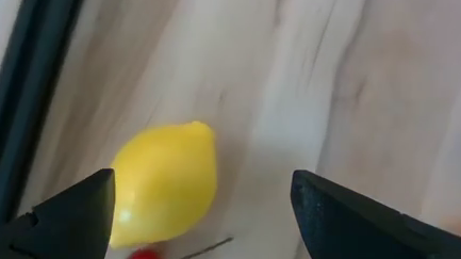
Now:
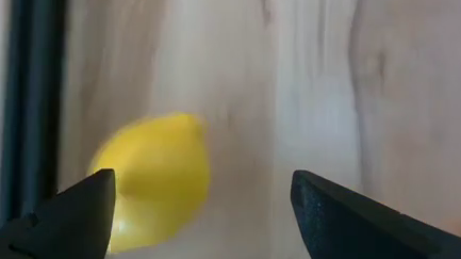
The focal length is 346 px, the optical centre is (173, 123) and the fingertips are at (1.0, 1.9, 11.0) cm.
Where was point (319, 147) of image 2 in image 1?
[289, 149]
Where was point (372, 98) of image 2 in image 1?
[343, 116]
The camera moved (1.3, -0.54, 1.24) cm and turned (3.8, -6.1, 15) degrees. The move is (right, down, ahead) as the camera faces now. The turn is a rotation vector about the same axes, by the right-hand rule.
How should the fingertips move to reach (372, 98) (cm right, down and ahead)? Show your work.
Same point in image 1: (343, 116)
Lens distortion: small
With the camera's turn undone = (343, 116) rotated by (-3.8, 6.1, -15) degrees = (385, 88)
Shift in x = 385 − 372 = 13 px
Pixels from centre = 385 − 173 = 212 px
Depth = (focal length × move right − pixels from centre × move ahead) / shift = (346 × 1.3 − 212 × 1.24) / 13 = (449.8 − 262.88) / 13 = 186.92 / 13 = 14.4 cm
Right of the camera = (x − centre x) × depth / focal length = (372 − 173) × 14.4 / 346 = 8.3 cm
Down from the camera = (y − centre y) × depth / focal length = (98 − 123) × 14.4 / 346 = -1.0 cm
From the fingertips = (right, down, depth) − fingertips = (8.3, -1.0, 14.4) − (1.0, 1.9, 11.0) = (7.3, -2.9, 3.4) cm
If I closed now, would that point be between the fingertips? no
